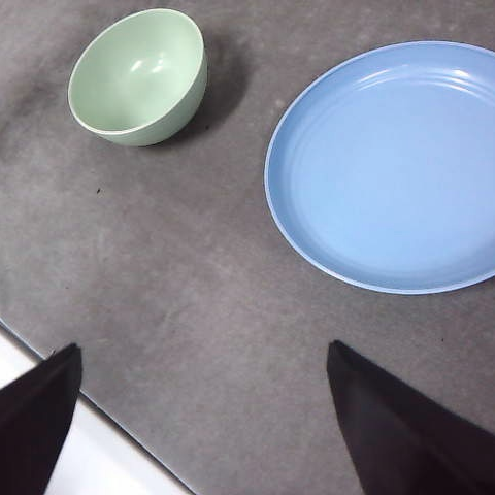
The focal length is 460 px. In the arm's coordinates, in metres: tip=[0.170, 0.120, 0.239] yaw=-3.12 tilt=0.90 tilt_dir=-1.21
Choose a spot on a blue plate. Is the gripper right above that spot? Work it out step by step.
Blue plate: at (402, 166)
Going straight down, the gripper lands at: (334, 430)
Gap right in the image ≈ 0.074 m
Gap up in the image ≈ 0.182 m
Image right, in the arm's axes = (cos(yaw), sin(yaw)) = (cos(-3.12), sin(-3.12)) = (-1.000, -0.022)
Image up, in the arm's axes = (-sin(yaw), cos(yaw)) = (0.022, -1.000)
Move = gap right × image right + gap up × image up = 0.074 × (-1.000, -0.022) + 0.182 × (0.022, -1.000) = (-0.070, -0.184) m
New position = tip + move = (0.170, 0.120) + (-0.070, -0.184) = (0.100, -0.064) m
Length of the move = √((-0.070)² + (-0.184)²) = 0.197 m
Lined up (within 0.02 m)? 0.197 ≥ 0.02, so no
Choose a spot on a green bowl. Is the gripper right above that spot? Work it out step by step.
Green bowl: at (139, 75)
Going straight down, the gripper lands at: (334, 430)
Gap right in the image ≈ -0.149 m
Gap up in the image ≈ 0.337 m
Image right, in the arm's axes = (cos(yaw), sin(yaw)) = (cos(-3.12), sin(-3.12)) = (-1.000, -0.022)
Image up, in the arm's axes = (-sin(yaw), cos(yaw)) = (0.022, -1.000)
Move = gap right × image right + gap up × image up = -0.149 × (-1.000, -0.022) + 0.337 × (0.022, -1.000) = (0.156, -0.334) m
New position = tip + move = (0.170, 0.120) + (0.156, -0.334) = (0.326, -0.214) m
Length of the move = √(0.156² + (-0.334)²) = 0.369 m
Lined up (within 0.02 m)? 0.369 ≥ 0.02, so no
